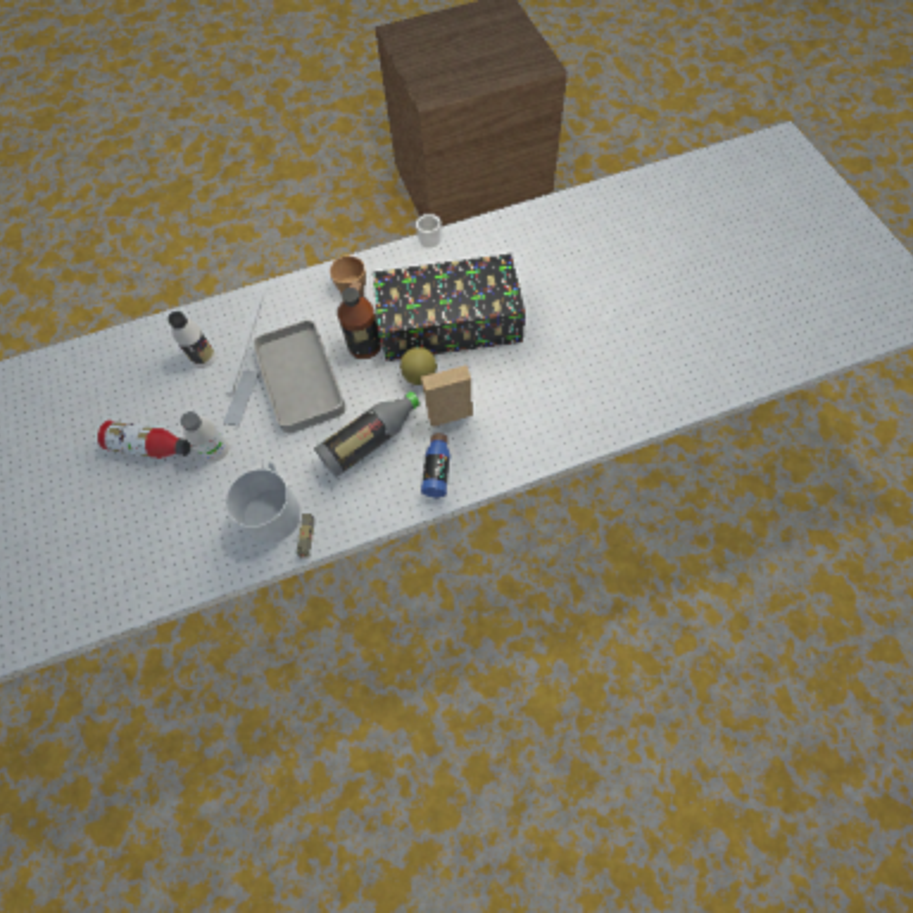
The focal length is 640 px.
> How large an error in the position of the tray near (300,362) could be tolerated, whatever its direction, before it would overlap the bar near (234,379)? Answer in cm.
around 2 centimetres
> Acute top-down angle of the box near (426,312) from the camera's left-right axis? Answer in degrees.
around 8 degrees
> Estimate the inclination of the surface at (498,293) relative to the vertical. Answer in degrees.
around 90 degrees
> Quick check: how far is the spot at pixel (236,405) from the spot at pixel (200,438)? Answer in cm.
around 13 centimetres
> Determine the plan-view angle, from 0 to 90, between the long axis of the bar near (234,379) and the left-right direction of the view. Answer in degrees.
around 83 degrees
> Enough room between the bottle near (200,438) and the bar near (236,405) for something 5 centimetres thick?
no
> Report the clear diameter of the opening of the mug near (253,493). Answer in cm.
around 9 centimetres
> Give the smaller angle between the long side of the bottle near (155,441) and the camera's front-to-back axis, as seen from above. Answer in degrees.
around 74 degrees
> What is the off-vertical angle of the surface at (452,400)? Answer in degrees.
around 0 degrees
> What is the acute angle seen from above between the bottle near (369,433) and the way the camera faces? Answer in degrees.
around 55 degrees
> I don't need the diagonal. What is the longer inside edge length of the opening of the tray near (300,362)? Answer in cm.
around 20 centimetres
